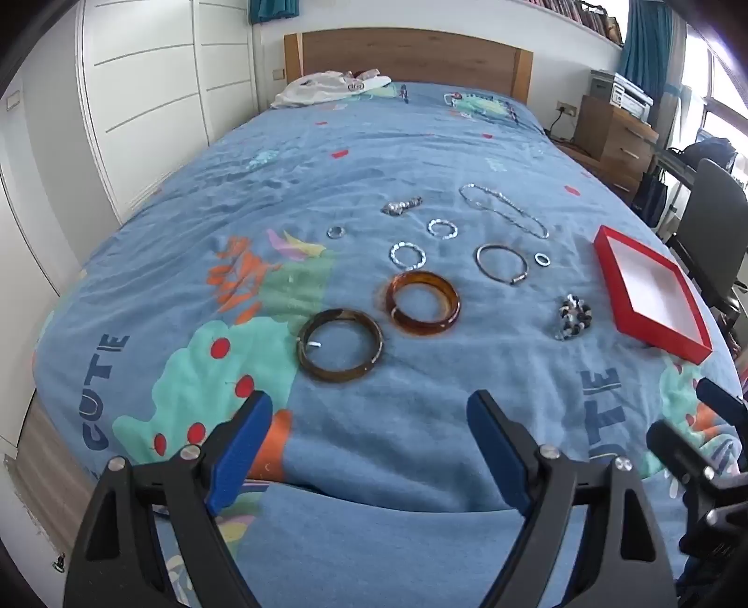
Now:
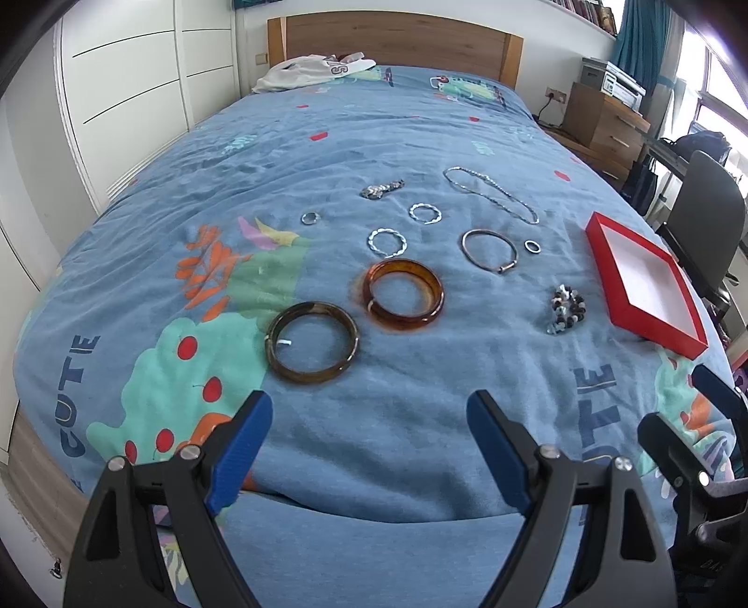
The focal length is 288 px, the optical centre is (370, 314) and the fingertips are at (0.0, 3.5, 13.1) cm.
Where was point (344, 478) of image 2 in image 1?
[368, 467]
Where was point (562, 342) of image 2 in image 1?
[569, 347]
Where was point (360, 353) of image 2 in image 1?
[384, 354]
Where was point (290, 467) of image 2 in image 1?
[319, 457]
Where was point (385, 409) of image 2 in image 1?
[407, 405]
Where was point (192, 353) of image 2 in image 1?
[225, 353]
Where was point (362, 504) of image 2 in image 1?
[383, 491]
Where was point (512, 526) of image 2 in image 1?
[517, 522]
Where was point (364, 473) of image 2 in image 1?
[386, 462]
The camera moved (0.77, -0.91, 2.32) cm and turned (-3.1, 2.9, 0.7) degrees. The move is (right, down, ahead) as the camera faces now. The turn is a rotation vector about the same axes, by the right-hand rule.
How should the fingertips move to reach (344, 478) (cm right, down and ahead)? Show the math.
In image 1: (368, 467)
Lens distortion: too large to triangulate
Depth ≈ 16.9 cm
Right of the camera ≈ -1.7 cm
Down from the camera ≈ 10.9 cm
From the fingertips = (right, down, depth) - fingertips = (-1.7, 10.9, 16.9) - (0.0, 3.5, 13.1) = (-1.7, 7.4, 3.8) cm
Between the fingers? no
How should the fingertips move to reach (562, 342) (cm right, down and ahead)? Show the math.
In image 1: (569, 347)
Lens distortion: too large to triangulate
Depth ≈ 23.0 cm
Right of the camera ≈ 18.4 cm
Down from the camera ≈ 2.6 cm
From the fingertips = (right, down, depth) - fingertips = (18.4, 2.6, 23.0) - (0.0, 3.5, 13.1) = (18.4, -0.9, 9.9) cm
Between the fingers? no
